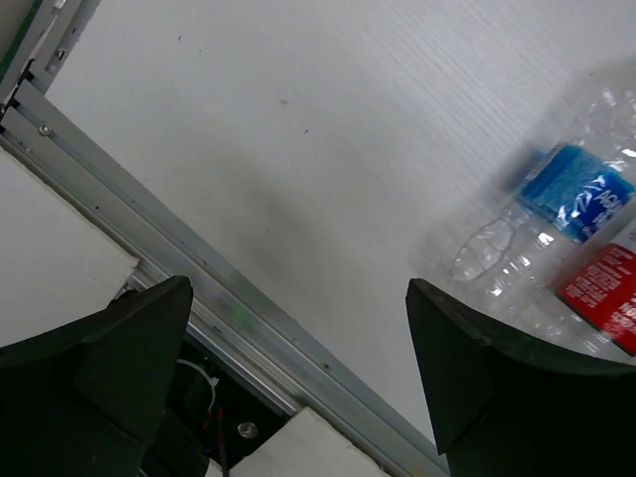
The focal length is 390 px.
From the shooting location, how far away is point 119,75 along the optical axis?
30.9cm

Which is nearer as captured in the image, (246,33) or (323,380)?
(246,33)

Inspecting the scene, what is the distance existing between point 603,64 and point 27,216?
0.472 metres

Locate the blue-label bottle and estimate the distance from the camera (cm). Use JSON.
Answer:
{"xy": [571, 204], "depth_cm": 23.9}

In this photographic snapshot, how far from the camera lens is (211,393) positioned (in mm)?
362

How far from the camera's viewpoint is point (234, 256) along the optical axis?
0.342 metres

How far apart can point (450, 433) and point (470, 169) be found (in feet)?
0.773

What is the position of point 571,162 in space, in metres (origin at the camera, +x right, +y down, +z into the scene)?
(0.163, -0.050, 0.241)

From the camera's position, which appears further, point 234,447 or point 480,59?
point 234,447

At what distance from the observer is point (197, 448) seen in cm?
28.1

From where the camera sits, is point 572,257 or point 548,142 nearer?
point 548,142

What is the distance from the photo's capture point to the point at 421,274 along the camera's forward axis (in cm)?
32.4

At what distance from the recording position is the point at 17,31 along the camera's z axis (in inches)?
12.45

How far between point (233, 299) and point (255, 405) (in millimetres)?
109

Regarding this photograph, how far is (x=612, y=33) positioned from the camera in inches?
10.12

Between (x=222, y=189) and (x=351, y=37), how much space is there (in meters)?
0.153

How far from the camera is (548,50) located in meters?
0.265

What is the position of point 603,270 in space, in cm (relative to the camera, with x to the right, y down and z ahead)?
(20.2, 2.0, 26.6)
